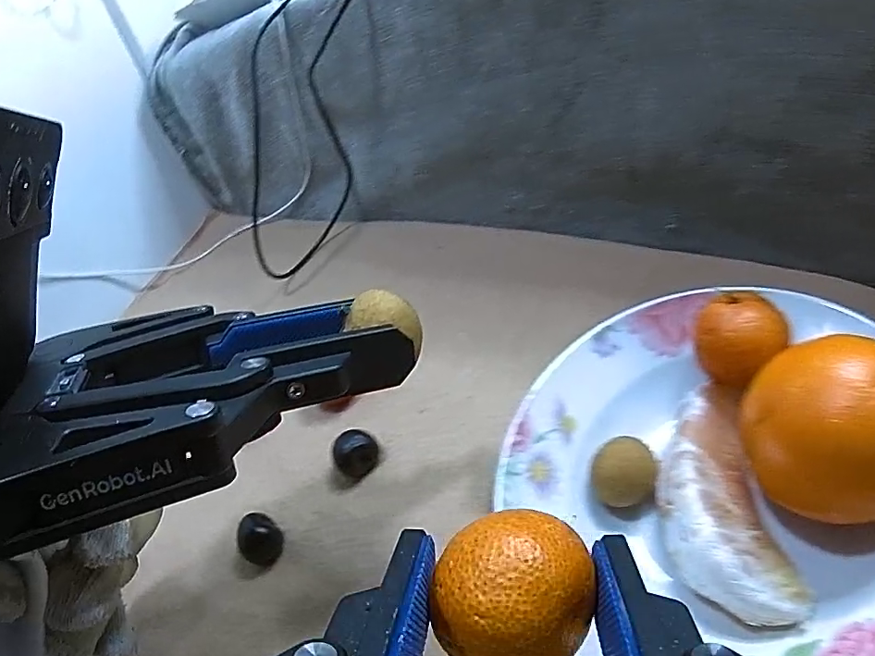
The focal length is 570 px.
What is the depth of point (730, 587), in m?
0.162
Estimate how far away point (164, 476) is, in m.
0.105
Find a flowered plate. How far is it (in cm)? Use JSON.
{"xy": [873, 646], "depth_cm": 13.2}
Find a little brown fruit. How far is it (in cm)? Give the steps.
Position in the image: (624, 472)
Edge pixels: (624, 436), (624, 510)
Size in pixels = 510 - 436 = 74 px
Actual size ≈ 2.7 cm
Distance from the camera = focal length · actual size / size in pixels = 570 · 2.7 / 74 = 20.8 cm
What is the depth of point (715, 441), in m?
0.201
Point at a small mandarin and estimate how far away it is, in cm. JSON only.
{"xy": [739, 338], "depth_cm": 19.9}
